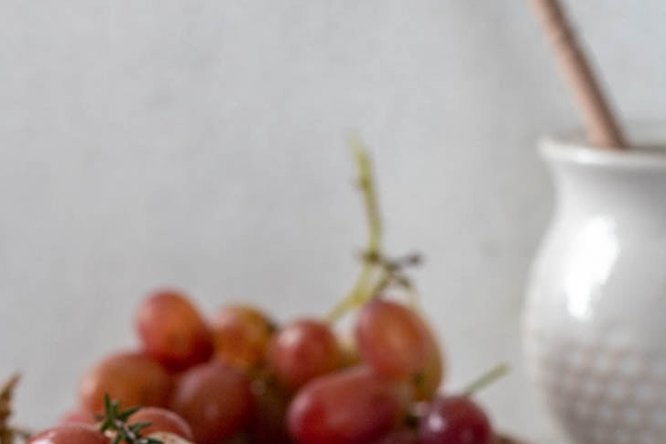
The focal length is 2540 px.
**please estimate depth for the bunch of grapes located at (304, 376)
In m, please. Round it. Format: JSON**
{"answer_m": 0.75}

